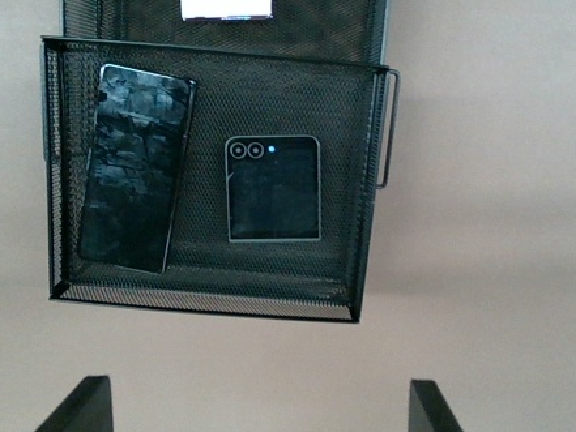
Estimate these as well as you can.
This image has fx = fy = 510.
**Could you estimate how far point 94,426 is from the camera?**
14.0 centimeters.

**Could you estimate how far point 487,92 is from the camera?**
50.6 centimeters.

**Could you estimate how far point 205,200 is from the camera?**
48.1 centimeters.

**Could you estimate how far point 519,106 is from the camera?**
50.9 centimeters.

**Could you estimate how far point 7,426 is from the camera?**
60.5 centimeters.

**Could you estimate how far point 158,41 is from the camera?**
49.7 centimeters.

